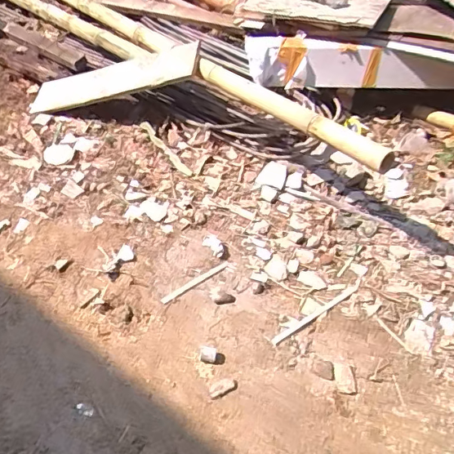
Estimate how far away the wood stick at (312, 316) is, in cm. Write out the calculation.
Opposite edges: (271, 344), (360, 283)
Physical size ≈ 25.5 cm
Apparent size = √((360 - 271)² + (344 - 283)²) = 108 px
Focal length ≈ 460 px
Depth = focal length × physical size / apparent size = 460 × 25.5 / 108 = 108.6 cm
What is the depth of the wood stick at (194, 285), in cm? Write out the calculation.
Opposite edges: (161, 303), (227, 262)
Physical size ≈ 19.1 cm
Apparent size = √((227 - 161)² + (303 - 262)²) = 78 px
Depth = focal length × physical size / apparent size = 460 × 19.1 / 78 = 112.6 cm
